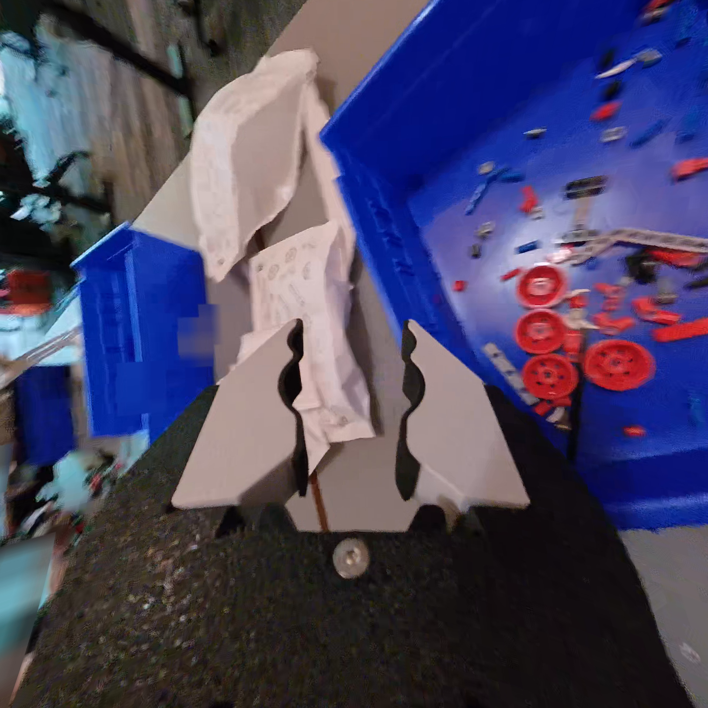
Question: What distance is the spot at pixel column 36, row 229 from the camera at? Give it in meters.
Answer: 2.538

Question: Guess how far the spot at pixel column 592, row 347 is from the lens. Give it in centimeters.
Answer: 19.6

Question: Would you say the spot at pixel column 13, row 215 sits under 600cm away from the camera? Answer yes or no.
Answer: yes

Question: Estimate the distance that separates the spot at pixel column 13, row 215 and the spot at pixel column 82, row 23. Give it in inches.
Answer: 83.5

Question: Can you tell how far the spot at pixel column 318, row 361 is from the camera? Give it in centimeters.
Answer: 27.8

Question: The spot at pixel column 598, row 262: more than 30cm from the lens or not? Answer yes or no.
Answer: no

